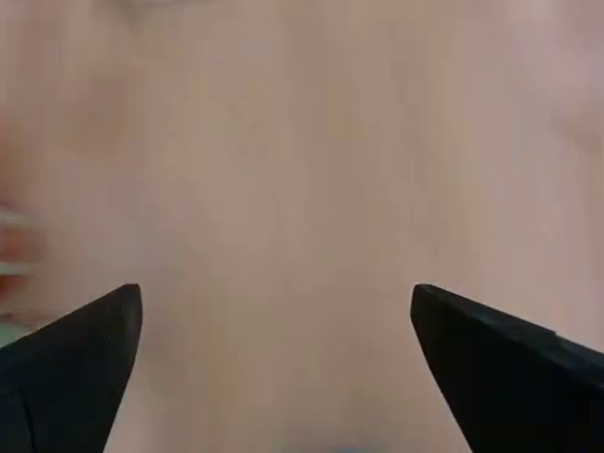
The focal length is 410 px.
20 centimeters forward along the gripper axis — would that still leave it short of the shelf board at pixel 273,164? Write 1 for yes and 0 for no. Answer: 0
